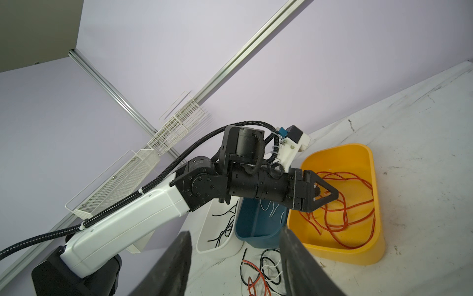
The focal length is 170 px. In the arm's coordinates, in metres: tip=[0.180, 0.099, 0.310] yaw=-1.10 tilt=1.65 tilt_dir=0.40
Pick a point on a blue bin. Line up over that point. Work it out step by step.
Blue bin: pixel (258, 228)
Spot straight below the gripper: below the image
Gap right in the image ≈ -0.147 m
Gap up in the image ≈ 0.302 m
Image right, in the arm's axes = (cos(yaw), sin(yaw)) = (cos(-1.10), sin(-1.10)) = (0.454, -0.891)
Image up, in the arm's axes = (-sin(yaw), cos(yaw)) = (0.891, 0.454)
Move = gap right · image right + gap up · image up = -0.147 · (0.454, -0.891) + 0.302 · (0.891, 0.454) = (0.202, 0.268) m
Target = tip + move = (0.180, 0.099) + (0.202, 0.268) = (0.382, 0.367) m
Distance to move = √(0.202² + 0.268²) = 0.336 m
Already lined up (within 0.02 m)? 0.336 ≥ 0.02, so no
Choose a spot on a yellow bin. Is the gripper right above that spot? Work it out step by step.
Yellow bin: pixel (350, 157)
Spot straight below the gripper: below the image
Gap right in the image ≈ 0.160 m
Gap up in the image ≈ 0.301 m
Image right, in the arm's axes = (cos(yaw), sin(yaw)) = (cos(-1.10), sin(-1.10)) = (0.454, -0.891)
Image up, in the arm's axes = (-sin(yaw), cos(yaw)) = (0.891, 0.454)
Move = gap right · image right + gap up · image up = 0.160 · (0.454, -0.891) + 0.301 · (0.891, 0.454) = (0.341, -0.006) m
Target = tip + move = (0.180, 0.099) + (0.341, -0.006) = (0.521, 0.093) m
Distance to move = √(0.341² + (-0.006)²) = 0.341 m
Lined up (within 0.02 m)? 0.341 ≥ 0.02, so no
